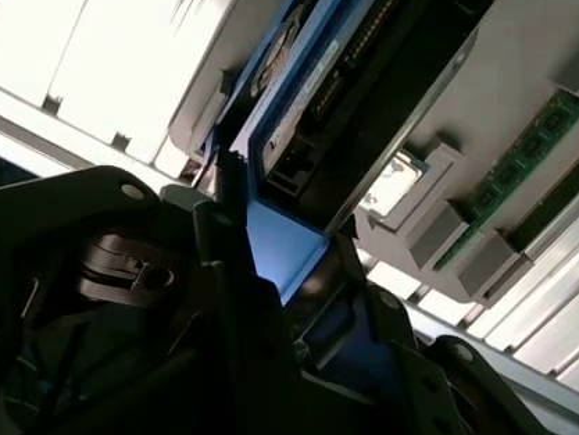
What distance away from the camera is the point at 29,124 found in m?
0.28

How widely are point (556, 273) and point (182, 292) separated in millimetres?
297

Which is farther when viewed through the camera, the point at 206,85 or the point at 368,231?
the point at 368,231

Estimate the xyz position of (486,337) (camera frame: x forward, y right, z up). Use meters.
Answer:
(0.363, 0.126, -0.077)

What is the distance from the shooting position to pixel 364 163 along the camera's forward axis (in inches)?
5.12

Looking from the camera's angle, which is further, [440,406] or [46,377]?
[46,377]

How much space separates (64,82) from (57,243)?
0.701ft

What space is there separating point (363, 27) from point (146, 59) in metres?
0.17

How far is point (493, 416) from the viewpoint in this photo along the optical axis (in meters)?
0.11

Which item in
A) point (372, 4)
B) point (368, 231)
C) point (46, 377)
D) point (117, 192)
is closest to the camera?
point (117, 192)

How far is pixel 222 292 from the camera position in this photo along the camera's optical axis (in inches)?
3.47

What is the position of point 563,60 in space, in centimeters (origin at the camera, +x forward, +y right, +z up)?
(28.1, 13.0, 7.5)

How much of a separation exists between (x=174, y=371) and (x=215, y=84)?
8.49 inches

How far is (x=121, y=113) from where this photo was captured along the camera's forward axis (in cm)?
28.1

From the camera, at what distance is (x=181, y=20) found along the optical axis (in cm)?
26.4

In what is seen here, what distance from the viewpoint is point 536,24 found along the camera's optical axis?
0.27 m

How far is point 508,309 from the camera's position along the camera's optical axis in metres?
0.35
